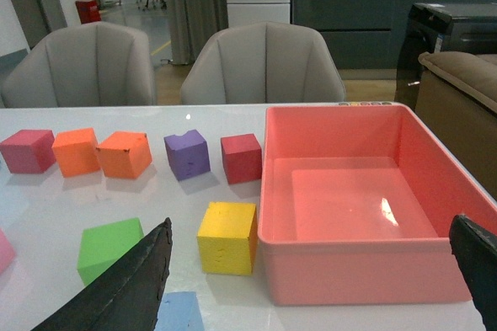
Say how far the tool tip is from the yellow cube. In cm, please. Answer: approx 29.3 centimetres
